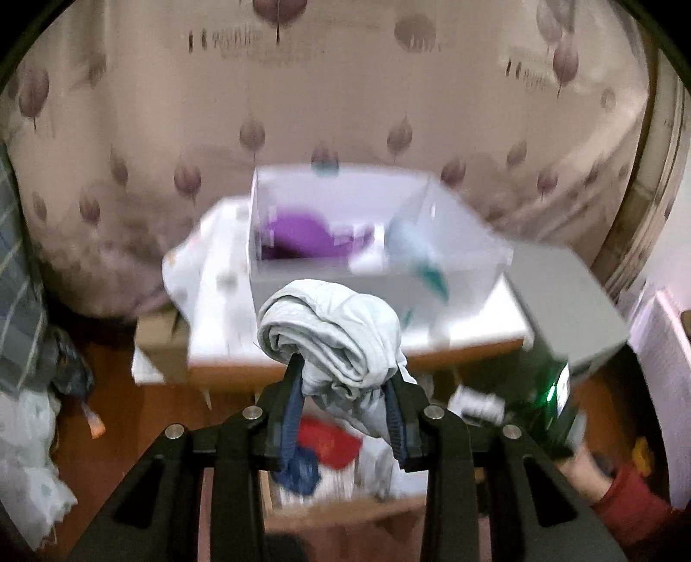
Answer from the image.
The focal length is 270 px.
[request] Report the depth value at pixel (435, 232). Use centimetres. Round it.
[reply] 43 centimetres
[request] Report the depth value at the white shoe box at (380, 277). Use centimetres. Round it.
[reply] 23 centimetres
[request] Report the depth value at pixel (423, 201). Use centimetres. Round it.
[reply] 45 centimetres
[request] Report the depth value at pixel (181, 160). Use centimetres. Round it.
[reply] 40 centimetres
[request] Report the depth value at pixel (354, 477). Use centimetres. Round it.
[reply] 37 centimetres
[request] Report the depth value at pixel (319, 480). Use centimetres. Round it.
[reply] 34 centimetres
